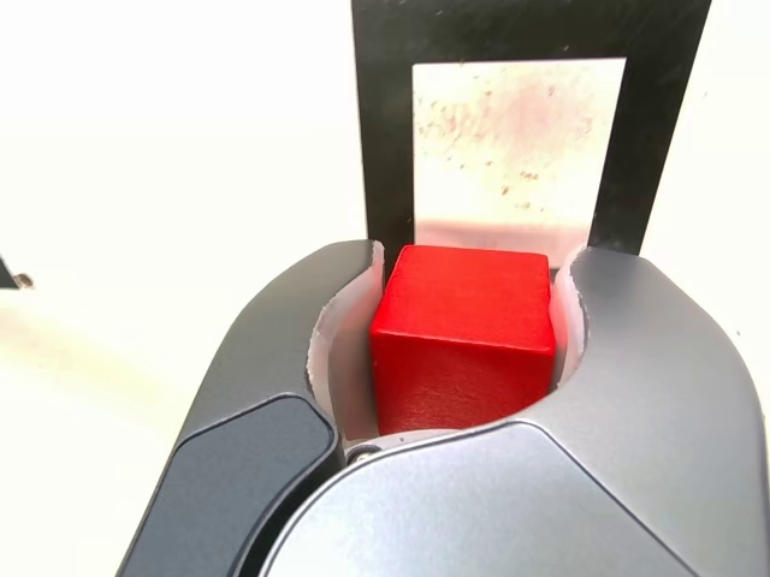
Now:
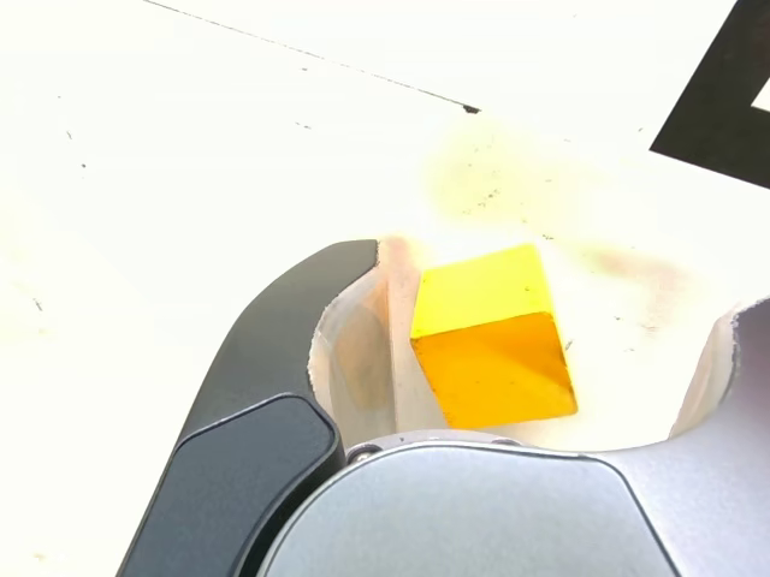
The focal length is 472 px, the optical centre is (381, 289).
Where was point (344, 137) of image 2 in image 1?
[191, 335]
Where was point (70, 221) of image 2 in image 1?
[63, 413]
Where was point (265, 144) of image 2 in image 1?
[149, 348]
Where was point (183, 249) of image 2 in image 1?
[134, 415]
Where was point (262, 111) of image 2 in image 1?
[138, 331]
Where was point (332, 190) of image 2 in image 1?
[201, 364]
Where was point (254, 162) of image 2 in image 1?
[148, 359]
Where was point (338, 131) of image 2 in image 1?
[186, 332]
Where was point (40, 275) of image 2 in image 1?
[60, 447]
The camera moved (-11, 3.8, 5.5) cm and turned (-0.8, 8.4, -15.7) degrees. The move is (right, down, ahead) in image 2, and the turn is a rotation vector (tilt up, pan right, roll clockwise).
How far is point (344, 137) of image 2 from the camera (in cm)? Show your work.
In image 1: (191, 335)
Lens distortion: small
With the camera's turn undone = (191, 335) rotated by (0.8, -8.4, 15.7) degrees = (101, 265)
Shift in x = 101 - 344 = -243 px
Pixels from centre = 101 - 381 = -280 px
Depth = (focal length × move right - pixels from centre × move ahead) / shift = (472 × (-11) - (-280) × 5.5) / (-243) = (-5192 - (-1540)) / (-243) = -3652 / (-243) = 15.0 cm
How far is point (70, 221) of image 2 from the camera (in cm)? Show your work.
In image 1: (63, 413)
Lens distortion: small
With the camera's turn undone = (63, 413) rotated by (0.8, -8.4, 15.7) degrees = (-73, 309)
Shift in x = -73 - 70 = -143 px
Pixels from centre = -73 - 381 = -454 px
Depth = (focal length × move right - pixels from centre × move ahead) / shift = (472 × (-11) - (-454) × 5.5) / (-143) = (-5192 - (-2497)) / (-143) = -2695 / (-143) = 18.8 cm
